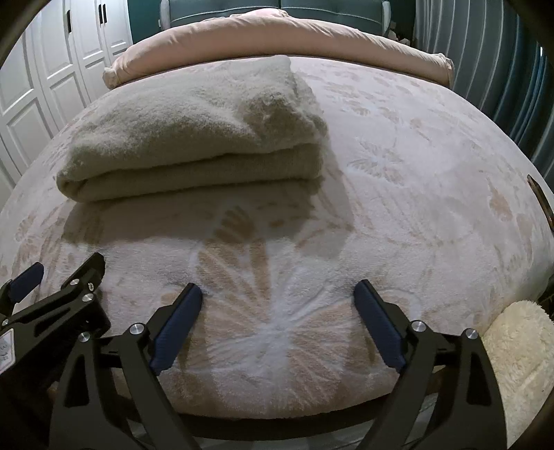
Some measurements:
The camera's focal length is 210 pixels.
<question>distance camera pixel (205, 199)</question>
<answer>5.5 inches</answer>
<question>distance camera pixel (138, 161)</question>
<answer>4.8 inches</answer>
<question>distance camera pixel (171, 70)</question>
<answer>22.1 inches</answer>
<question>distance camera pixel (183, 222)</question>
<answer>5.0 inches</answer>
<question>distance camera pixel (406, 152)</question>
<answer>7.2 inches</answer>
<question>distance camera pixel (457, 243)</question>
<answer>4.8 inches</answer>
